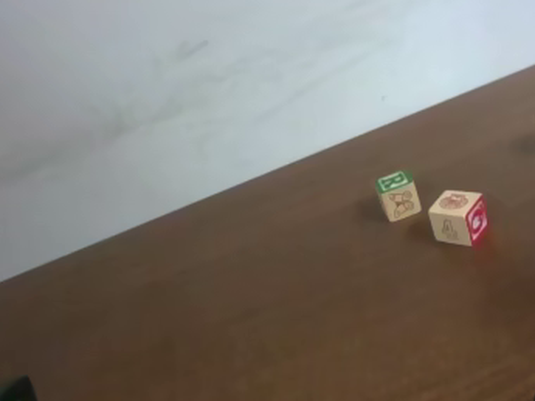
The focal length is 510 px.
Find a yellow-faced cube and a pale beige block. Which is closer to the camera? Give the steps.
Yellow-faced cube: at (397, 188), depth ≈ 42.5 cm
Pale beige block: at (459, 211), depth ≈ 36.6 cm
Compare the depths: 36.6 < 42.5
Answer: pale beige block
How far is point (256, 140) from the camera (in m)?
0.609
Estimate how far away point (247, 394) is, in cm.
33.4
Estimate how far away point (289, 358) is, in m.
0.348
